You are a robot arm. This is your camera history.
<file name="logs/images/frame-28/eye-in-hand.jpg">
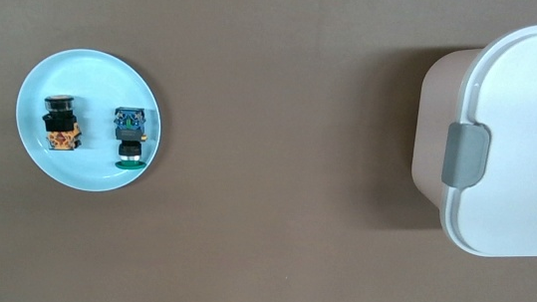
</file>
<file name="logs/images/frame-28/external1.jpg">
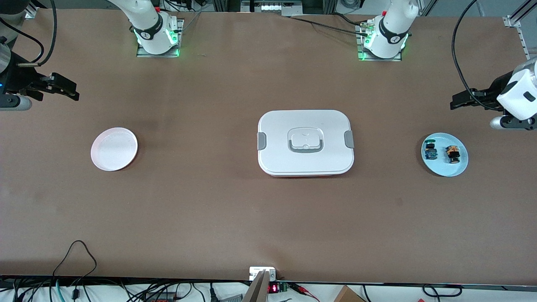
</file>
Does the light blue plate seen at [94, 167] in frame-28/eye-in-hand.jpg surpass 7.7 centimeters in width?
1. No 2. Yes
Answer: 2
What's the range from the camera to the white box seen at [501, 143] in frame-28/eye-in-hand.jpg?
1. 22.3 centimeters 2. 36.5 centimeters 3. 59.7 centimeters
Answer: 2
